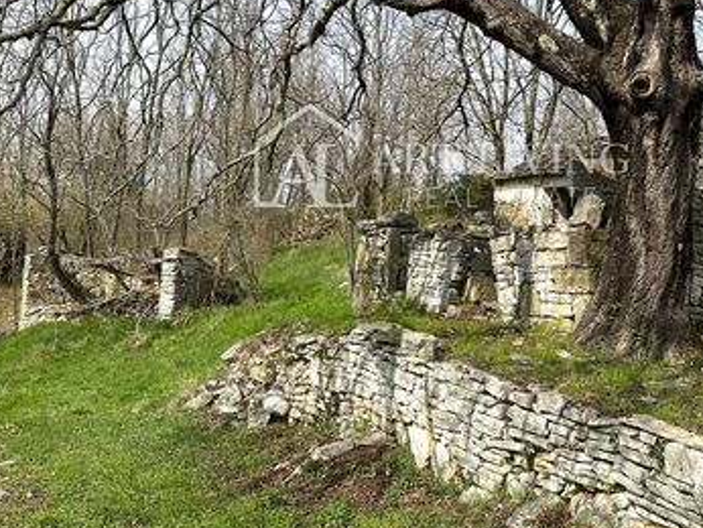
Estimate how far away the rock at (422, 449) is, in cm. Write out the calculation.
Edges: (419, 426), (422, 468)
True size ≈ 36.5 cm
Apparent size = √((422 - 419)² + (468 - 426)²) = 42 px
Focal length ≈ 840 px
Distance from the camera = focal length · true size / apparent size = 840 · 36.5 / 42 = 730.0 cm
